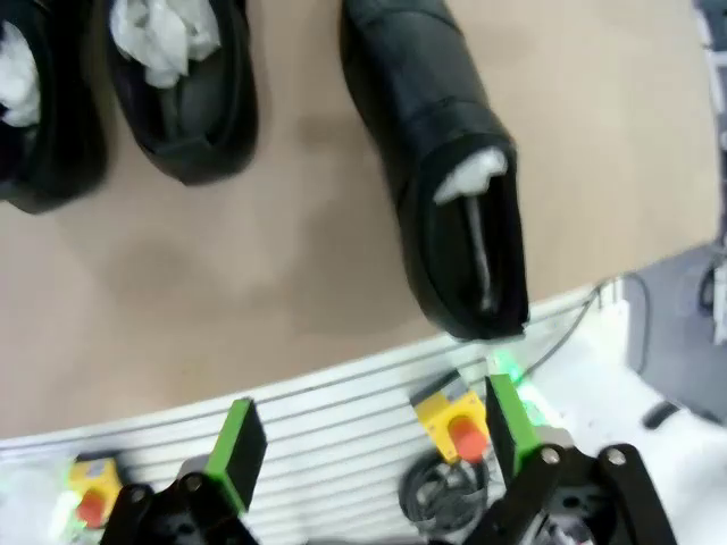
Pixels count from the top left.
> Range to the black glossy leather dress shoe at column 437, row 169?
19.8 cm
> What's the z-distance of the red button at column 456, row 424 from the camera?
44.7 cm
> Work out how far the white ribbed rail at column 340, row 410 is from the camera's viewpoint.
49.0 cm
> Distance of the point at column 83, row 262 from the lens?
26.1 cm
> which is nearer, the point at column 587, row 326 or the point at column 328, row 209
The point at column 328, row 209
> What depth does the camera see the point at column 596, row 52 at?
28.6 cm
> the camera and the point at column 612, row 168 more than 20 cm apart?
Yes
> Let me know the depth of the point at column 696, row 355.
170.1 cm
